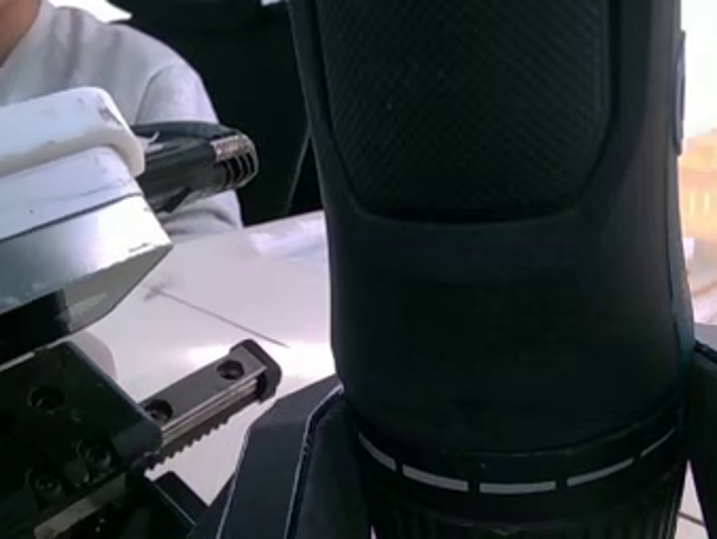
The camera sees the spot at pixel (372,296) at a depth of 8 cm.
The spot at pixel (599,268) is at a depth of 7 cm.
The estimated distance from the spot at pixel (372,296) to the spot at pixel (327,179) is 1 cm.
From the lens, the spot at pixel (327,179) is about 8 cm away.
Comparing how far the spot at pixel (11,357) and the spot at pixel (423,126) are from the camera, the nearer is the spot at pixel (423,126).
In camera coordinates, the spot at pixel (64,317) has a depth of 13 cm.
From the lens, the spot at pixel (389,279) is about 8 cm away.
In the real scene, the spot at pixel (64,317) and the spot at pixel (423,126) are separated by 8 cm, point to point.
